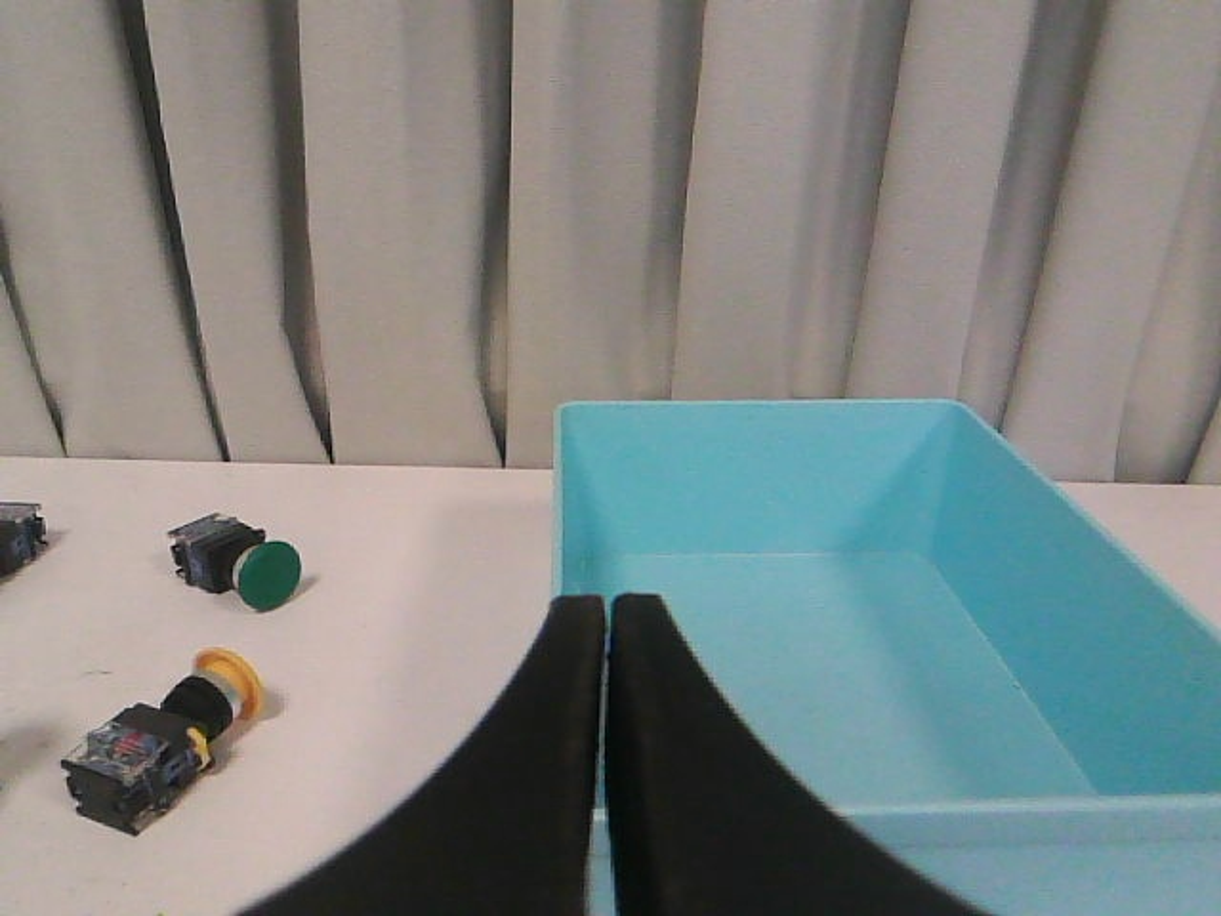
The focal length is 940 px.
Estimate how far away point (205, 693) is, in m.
0.415
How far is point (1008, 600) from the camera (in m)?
0.470
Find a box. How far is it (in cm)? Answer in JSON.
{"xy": [943, 647], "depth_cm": 49.7}
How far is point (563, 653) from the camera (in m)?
0.095
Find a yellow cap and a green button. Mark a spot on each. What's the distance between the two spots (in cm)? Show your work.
Yellow cap: at (214, 659), depth ≈ 43.2 cm
Green button: at (269, 571), depth ≈ 52.2 cm
Difference in the image plane ≈ 2.8 cm
Depth difference = 52.2 - 43.2 = 9.0 cm
Distance = sqrt(difference in the image plane^2 + depth difference^2) = sqrt(2.8^2 + 9.0^2) = 9.4 cm
